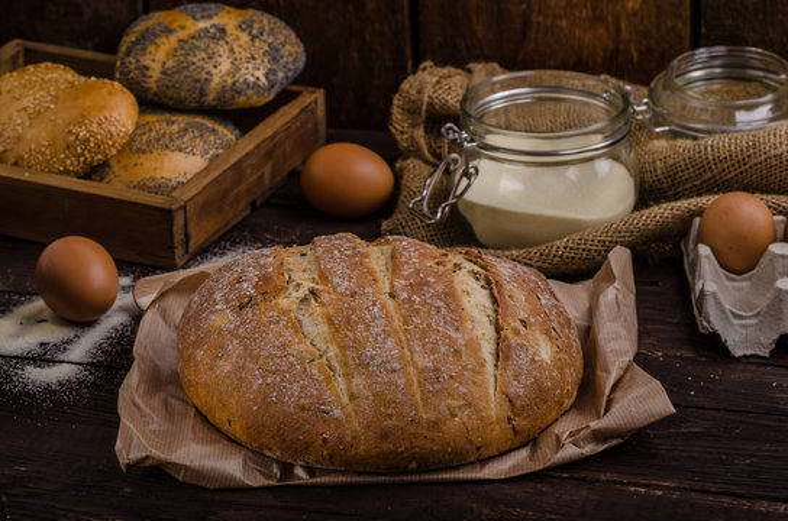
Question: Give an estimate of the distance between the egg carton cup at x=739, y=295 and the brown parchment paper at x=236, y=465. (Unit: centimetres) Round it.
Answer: 31

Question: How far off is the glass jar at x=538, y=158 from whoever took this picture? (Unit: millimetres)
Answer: 854

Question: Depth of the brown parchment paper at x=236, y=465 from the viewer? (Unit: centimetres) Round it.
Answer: 69

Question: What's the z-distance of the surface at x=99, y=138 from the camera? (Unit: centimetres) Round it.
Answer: 89

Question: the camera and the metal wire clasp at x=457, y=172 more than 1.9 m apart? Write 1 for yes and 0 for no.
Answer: 0

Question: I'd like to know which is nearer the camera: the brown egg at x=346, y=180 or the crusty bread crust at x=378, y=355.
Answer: crusty bread crust

